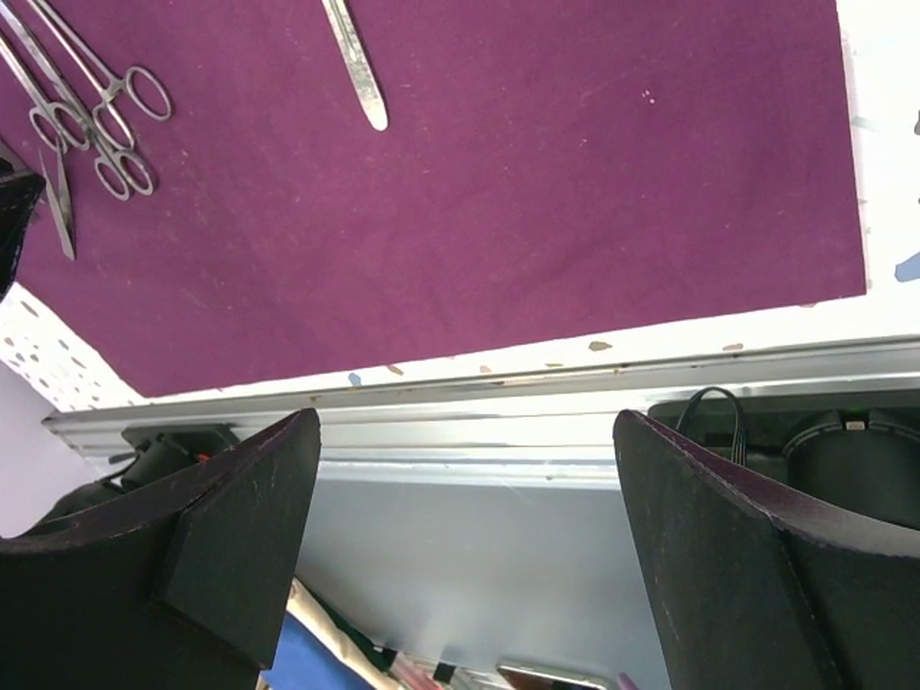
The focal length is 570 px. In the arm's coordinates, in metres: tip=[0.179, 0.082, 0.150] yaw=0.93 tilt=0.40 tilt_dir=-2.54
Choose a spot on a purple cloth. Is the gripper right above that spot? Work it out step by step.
Purple cloth: pixel (590, 166)
Where the gripper would land: (589, 188)
Gap right in the image ≈ -0.001 m
Gap up in the image ≈ 0.009 m
Image right, in the arm's axes = (cos(yaw), sin(yaw)) = (cos(0.93), sin(0.93)) = (0.598, 0.802)
Image up, in the arm's axes = (-sin(yaw), cos(yaw)) = (-0.802, 0.598)
Move = gap right · image right + gap up · image up = -0.001 · (0.598, 0.802) + 0.009 · (-0.802, 0.598) = (-0.008, 0.005) m
New position = tip + move = (0.179, 0.082) + (-0.008, 0.005) = (0.171, 0.087) m
Distance to move = √((-0.008)² + 0.005²) = 0.009 m
Lined up (within 0.02 m)? 0.009 < 0.02, so yes
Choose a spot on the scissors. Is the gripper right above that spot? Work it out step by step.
Scissors: pixel (117, 85)
Where the gripper would land: (589, 188)
Gap right in the image ≈ -0.260 m
Gap up in the image ≈ 0.016 m
Image right, in the arm's axes = (cos(yaw), sin(yaw)) = (cos(0.93), sin(0.93)) = (0.598, 0.802)
Image up, in the arm's axes = (-sin(yaw), cos(yaw)) = (-0.802, 0.598)
Move = gap right · image right + gap up · image up = -0.260 · (0.598, 0.802) + 0.016 · (-0.802, 0.598) = (-0.168, -0.199) m
New position = tip + move = (0.179, 0.082) + (-0.168, -0.199) = (0.011, -0.117) m
Distance to move = √((-0.168)² + (-0.199)²) = 0.260 m
Lined up (within 0.02 m)? 0.260 ≥ 0.02, so no
